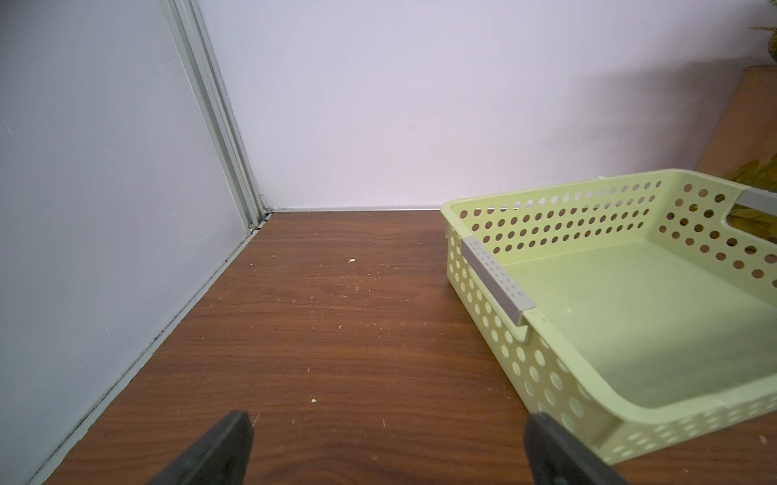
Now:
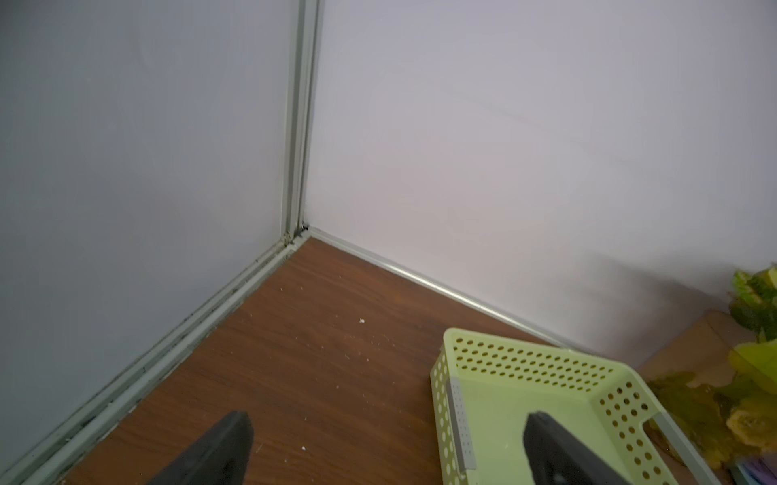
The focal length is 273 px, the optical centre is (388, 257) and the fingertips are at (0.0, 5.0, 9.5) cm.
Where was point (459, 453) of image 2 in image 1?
[505, 302]
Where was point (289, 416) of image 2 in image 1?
[288, 374]
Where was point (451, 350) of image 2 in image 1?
[457, 220]
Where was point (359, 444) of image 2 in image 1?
[384, 372]
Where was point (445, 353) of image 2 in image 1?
[450, 223]
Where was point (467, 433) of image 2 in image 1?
[508, 278]
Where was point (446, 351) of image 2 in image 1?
[450, 222]
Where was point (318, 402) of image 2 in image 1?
[320, 349]
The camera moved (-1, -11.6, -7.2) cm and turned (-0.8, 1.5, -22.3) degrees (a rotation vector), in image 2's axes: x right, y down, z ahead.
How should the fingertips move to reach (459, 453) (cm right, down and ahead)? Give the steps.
In image 1: (505, 302)
Lens distortion: small, but non-square pixels can throw off triangulation
Estimated depth ≈ 26.1 cm
Right of the camera ≈ 6.8 cm
Down from the camera ≈ 17.5 cm
From the fingertips = (right, down, depth) - fingertips = (6.8, 17.5, 26.1) - (0.0, 5.0, 9.5) = (6.8, 12.5, 16.6) cm
Would closing now pinch that exact spot? no
